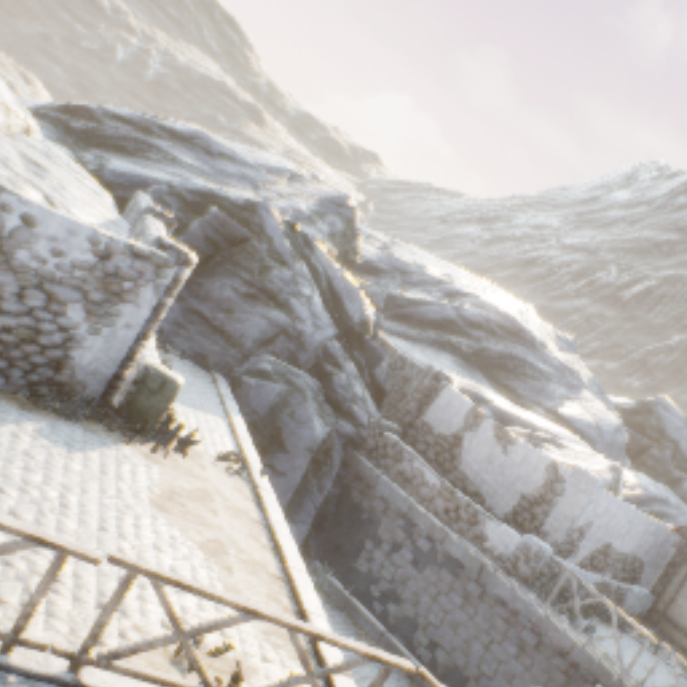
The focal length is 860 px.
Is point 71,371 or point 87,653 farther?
point 71,371

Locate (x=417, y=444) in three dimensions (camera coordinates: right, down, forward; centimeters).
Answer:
(228, 300, 2501)

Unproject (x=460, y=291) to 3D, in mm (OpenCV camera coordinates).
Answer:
(5337, -2201, 37784)

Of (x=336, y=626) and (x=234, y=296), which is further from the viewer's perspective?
(x=234, y=296)

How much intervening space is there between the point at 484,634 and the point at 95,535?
1158 cm

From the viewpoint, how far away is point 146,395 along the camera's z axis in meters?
16.2

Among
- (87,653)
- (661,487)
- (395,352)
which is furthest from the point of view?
(661,487)

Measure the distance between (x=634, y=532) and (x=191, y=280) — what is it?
14.4 m

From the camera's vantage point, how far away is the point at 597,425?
1397 inches

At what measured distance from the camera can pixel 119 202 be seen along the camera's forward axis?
28640 mm

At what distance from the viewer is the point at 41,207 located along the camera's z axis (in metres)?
13.9

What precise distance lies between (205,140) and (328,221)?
17.8 ft

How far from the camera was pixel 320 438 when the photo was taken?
23.9 meters

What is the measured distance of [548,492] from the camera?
21.5m

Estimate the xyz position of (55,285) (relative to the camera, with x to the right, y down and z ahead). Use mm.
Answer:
(-4231, -804, 14593)

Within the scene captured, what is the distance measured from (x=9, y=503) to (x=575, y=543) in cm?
1464

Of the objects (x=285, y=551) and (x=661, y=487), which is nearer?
(x=285, y=551)

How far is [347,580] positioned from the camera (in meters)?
23.1

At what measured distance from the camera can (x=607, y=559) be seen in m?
22.4

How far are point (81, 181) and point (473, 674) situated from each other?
16668 millimetres

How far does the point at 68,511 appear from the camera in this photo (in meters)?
11.9

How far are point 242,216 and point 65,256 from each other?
498 inches

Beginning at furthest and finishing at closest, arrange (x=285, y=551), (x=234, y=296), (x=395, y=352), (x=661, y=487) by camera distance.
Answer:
(x=661, y=487) > (x=395, y=352) > (x=234, y=296) > (x=285, y=551)
